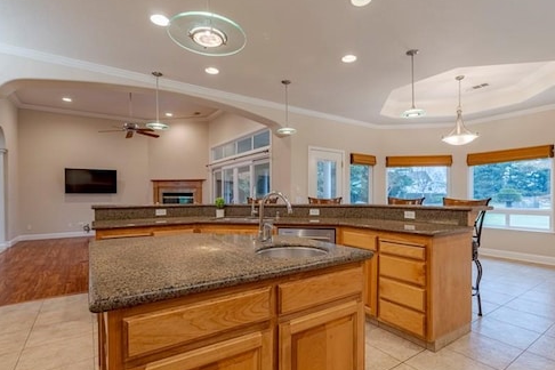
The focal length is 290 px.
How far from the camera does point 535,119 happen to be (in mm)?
4945

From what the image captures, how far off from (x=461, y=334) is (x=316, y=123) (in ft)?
13.7

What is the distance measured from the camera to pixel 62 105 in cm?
745

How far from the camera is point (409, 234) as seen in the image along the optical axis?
7.32ft

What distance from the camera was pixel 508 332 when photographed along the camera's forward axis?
2357mm

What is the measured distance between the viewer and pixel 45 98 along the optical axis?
687 centimetres

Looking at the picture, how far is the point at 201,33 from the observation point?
154 cm

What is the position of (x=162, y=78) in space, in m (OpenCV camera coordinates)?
(-1.53, -1.42, 4.01)

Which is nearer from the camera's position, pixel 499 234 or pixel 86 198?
pixel 499 234

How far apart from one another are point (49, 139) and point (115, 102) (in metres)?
2.31

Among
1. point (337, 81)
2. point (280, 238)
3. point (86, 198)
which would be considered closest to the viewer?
point (280, 238)

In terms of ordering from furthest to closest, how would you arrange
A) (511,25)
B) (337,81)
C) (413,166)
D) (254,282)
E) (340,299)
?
(413,166), (337,81), (511,25), (340,299), (254,282)

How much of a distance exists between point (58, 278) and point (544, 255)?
25.6ft

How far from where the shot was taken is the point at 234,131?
731 centimetres

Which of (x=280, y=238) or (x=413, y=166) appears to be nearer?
(x=280, y=238)

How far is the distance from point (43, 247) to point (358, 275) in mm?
7570

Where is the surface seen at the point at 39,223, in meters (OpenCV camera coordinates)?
(-6.00, 1.00, 7.50)

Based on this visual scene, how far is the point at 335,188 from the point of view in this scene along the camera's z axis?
585cm

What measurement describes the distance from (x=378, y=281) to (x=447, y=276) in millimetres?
554

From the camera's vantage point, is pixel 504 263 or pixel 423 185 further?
pixel 423 185

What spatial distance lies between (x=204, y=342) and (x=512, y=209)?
6.28m

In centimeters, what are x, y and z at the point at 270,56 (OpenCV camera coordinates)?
(-7, -148, 340)

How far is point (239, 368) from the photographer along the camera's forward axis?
3.50 ft
